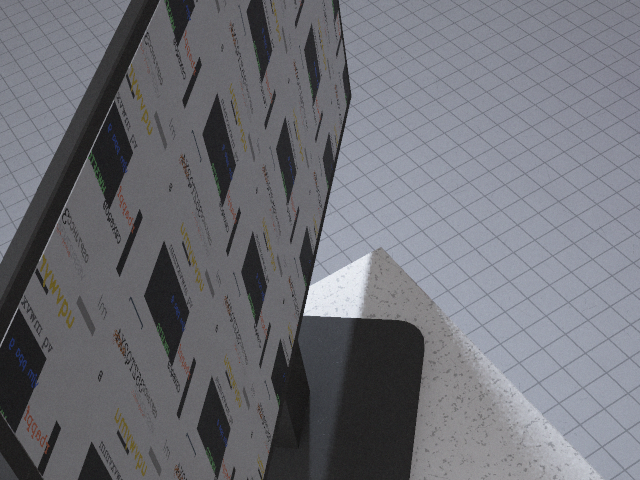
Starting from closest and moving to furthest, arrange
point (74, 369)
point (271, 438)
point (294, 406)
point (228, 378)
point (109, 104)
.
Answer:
point (74, 369) → point (109, 104) → point (228, 378) → point (271, 438) → point (294, 406)

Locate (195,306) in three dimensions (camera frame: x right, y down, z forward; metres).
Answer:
(-0.064, 0.034, 0.515)

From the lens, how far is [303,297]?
2.501 feet

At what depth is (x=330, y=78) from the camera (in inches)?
32.91

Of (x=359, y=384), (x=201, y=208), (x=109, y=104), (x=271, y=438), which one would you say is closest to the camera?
(x=109, y=104)

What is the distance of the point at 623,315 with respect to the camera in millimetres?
1724

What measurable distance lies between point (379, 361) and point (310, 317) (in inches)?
3.17

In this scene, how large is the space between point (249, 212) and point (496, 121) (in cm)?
157.0

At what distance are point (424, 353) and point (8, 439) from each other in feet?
1.874

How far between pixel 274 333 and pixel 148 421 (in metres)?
0.228

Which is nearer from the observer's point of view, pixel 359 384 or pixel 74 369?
pixel 74 369

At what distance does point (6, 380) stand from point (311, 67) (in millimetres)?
478

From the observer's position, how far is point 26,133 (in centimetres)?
228.3

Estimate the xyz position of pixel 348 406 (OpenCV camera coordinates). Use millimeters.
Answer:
(24, 137, 831)

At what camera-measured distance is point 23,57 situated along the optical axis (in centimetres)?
249.3

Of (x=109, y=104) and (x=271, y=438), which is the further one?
(x=271, y=438)

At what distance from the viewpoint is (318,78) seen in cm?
79.0

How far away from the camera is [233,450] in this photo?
591 mm

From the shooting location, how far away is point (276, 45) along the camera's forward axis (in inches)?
25.92

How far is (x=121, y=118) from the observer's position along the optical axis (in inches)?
16.33

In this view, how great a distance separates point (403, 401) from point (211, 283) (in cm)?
33.3

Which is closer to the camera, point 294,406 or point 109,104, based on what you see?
point 109,104

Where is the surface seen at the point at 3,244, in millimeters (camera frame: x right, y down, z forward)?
(-643, 9, 2043)
